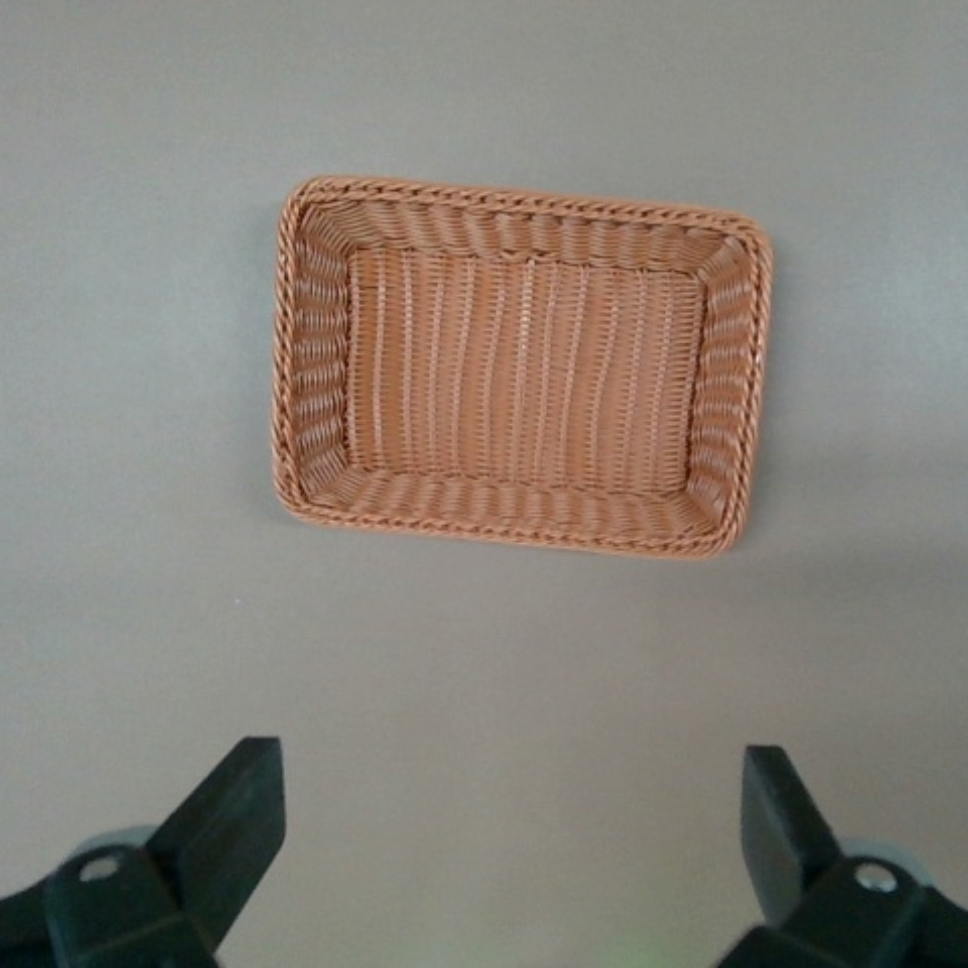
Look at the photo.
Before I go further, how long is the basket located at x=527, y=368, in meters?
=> 0.343 meters
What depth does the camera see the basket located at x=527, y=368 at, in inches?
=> 23.9 inches
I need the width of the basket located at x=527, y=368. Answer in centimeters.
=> 24.3 centimeters
